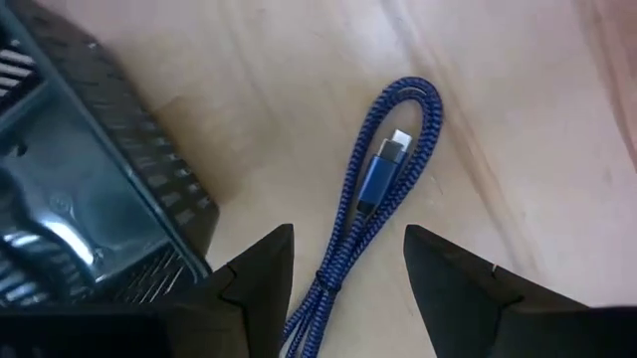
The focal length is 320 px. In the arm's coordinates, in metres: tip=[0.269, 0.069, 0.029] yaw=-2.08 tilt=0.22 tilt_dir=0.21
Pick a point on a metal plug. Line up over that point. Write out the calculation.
Metal plug: at (377, 179)
Where the gripper would land: (354, 219)
Offset right in the image ≈ 0.009 m
Offset up in the image ≈ 0.017 m
Image right, in the arm's axes = (cos(yaw), sin(yaw)) = (cos(-2.08), sin(-2.08)) = (-0.487, -0.873)
Image up, in the arm's axes = (-sin(yaw), cos(yaw)) = (0.873, -0.487)
Move = offset right · image right + offset up · image up = 0.009 · (-0.487, -0.873) + 0.017 · (0.873, -0.487) = (0.010, -0.016) m
Goal = tip + move = (0.269, 0.069) + (0.010, -0.016) = (0.279, 0.053) m
Distance to move = √(0.010² + (-0.016)²) = 0.019 m
Lined up before the move (within 0.02 m)? 0.019 < 0.02, so yes
